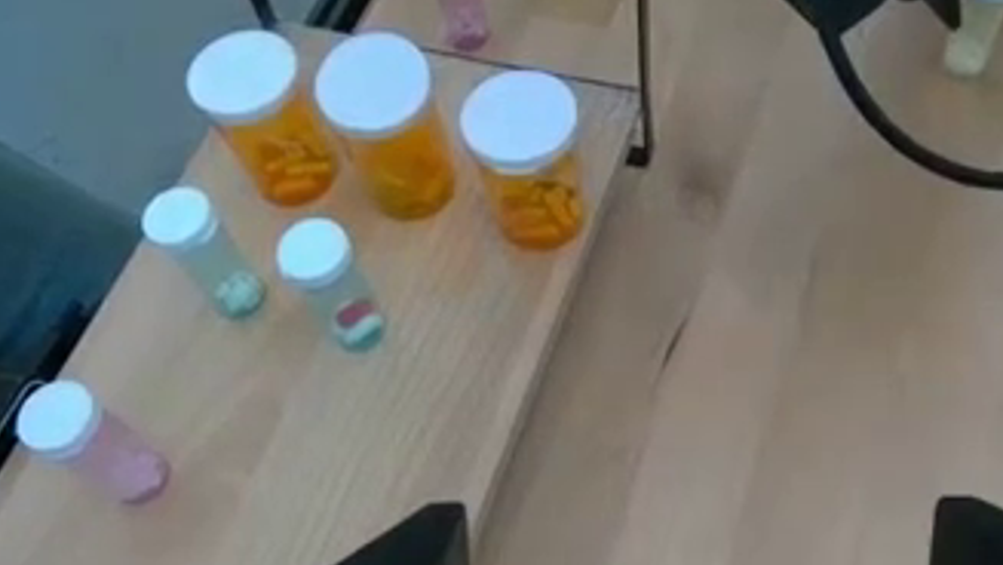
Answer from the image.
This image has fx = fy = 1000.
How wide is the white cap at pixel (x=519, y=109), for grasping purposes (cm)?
~4.4 cm
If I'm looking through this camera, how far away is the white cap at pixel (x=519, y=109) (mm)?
~383 mm
